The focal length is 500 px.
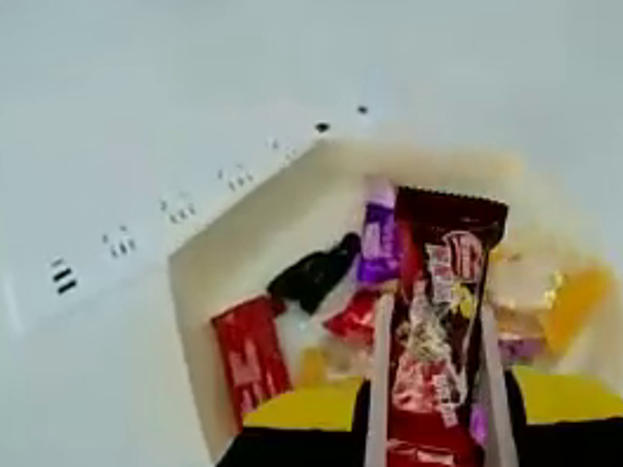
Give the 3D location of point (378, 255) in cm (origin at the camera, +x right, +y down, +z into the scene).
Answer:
(3.1, 1.1, 23.2)

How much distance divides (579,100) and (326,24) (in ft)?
0.782

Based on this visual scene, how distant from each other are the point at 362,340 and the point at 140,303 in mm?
123

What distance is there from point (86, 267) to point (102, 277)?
0.57 inches

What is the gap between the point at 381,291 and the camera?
0.744 ft

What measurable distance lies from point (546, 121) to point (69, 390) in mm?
351

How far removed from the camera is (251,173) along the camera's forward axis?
315 millimetres

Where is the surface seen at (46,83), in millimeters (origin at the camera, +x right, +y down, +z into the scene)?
(-259, -124, 412)

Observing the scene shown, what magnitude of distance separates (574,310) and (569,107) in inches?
8.10

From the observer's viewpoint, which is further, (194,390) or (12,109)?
(12,109)

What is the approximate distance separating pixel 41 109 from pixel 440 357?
39.9 centimetres

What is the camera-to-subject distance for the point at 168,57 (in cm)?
41.9

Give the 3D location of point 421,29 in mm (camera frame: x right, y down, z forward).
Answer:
(97, -186, 422)

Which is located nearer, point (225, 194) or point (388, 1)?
point (225, 194)

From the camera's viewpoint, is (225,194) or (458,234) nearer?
(458,234)

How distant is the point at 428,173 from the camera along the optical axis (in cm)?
27.5

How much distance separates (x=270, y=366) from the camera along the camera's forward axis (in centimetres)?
20.5

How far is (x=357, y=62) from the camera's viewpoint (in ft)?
1.280

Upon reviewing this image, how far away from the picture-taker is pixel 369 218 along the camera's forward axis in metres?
0.249

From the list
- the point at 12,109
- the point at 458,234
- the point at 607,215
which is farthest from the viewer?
the point at 12,109

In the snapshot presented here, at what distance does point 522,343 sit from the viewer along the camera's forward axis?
20.1 centimetres

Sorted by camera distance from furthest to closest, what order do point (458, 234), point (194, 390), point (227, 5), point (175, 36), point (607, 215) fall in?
point (227, 5), point (175, 36), point (607, 215), point (194, 390), point (458, 234)

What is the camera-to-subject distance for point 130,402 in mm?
223
